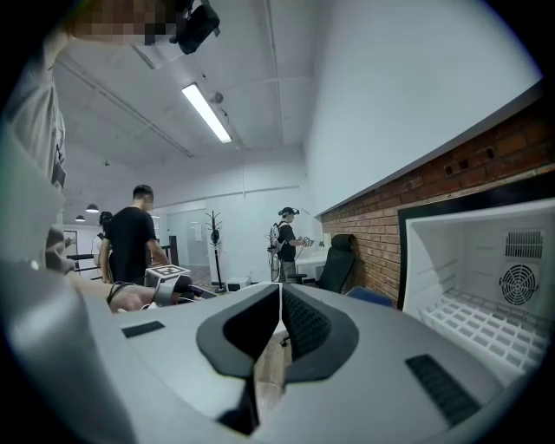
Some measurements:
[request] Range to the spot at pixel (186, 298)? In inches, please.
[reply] 6.5 in
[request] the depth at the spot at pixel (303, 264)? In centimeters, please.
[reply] 163.5 cm
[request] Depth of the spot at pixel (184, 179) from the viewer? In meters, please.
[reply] 2.869 m
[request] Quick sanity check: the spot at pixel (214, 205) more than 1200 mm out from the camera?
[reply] yep
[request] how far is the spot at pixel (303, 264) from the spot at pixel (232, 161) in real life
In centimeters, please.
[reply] 268.1 cm
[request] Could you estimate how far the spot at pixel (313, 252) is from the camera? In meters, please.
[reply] 2.178 m
